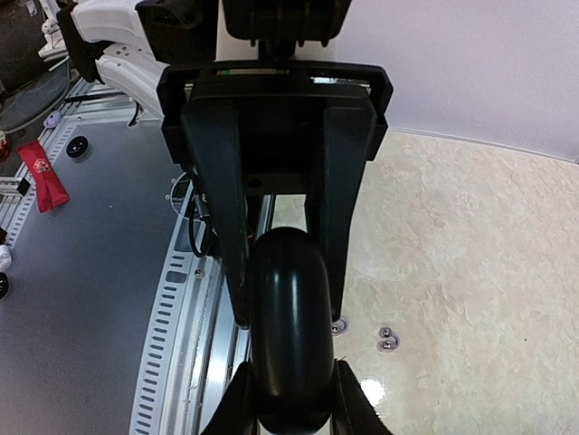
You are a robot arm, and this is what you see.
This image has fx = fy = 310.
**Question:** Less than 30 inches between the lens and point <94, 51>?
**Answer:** yes

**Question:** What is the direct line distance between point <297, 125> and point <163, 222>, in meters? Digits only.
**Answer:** 0.353

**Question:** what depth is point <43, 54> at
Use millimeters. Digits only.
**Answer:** 740

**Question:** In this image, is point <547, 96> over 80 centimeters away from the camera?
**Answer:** no

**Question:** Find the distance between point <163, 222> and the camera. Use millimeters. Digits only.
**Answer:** 419

